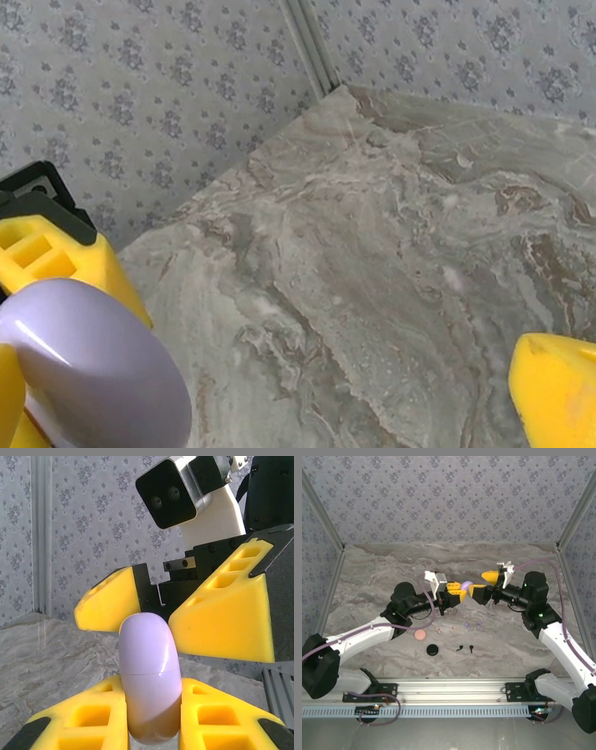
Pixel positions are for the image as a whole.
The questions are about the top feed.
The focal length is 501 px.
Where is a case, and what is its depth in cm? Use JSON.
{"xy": [93, 384], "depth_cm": 8.9}
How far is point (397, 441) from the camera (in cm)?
37.4
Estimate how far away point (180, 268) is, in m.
0.661
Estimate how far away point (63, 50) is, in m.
0.708
